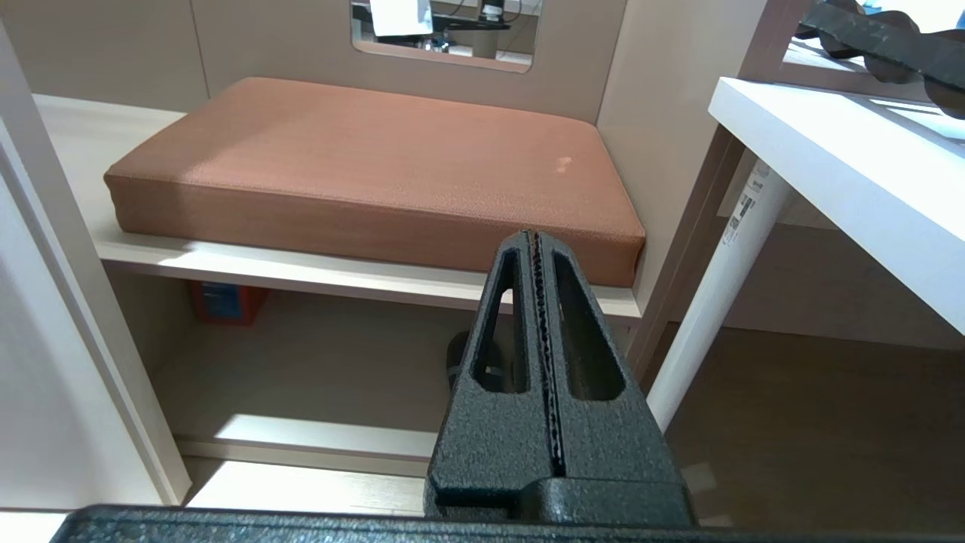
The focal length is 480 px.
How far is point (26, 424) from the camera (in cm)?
59.9
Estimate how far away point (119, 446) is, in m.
0.633
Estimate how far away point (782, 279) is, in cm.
119.7
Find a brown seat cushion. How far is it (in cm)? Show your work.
Position in the image: (306, 167)
Edge pixels: (137, 148), (630, 203)
Size in the image = √((630 - 137)² + (203 - 148)²) = 496 px
Actual size ≈ 65.1 cm
Depth = focal length · actual size / size in the image = 480 · 65.1 / 496 = 63.0 cm
